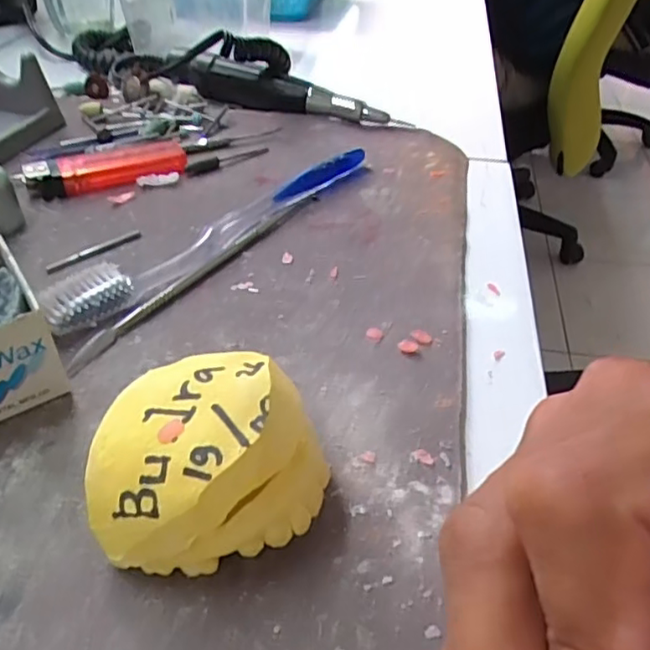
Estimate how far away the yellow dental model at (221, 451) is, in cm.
16.6
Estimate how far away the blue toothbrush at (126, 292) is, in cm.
27.9
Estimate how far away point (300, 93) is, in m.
0.38
